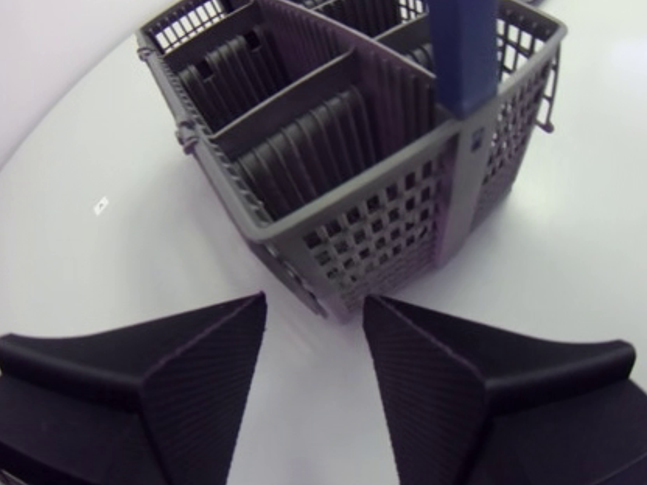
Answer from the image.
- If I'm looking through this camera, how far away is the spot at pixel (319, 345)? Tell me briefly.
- About 7.5 inches from the camera.
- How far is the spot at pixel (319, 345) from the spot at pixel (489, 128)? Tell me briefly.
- 5.5 inches or so.
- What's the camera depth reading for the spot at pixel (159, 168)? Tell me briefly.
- Roughly 11.4 inches.
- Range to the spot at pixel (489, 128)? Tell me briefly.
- Roughly 4.1 inches.
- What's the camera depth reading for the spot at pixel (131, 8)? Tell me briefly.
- About 18.5 inches from the camera.
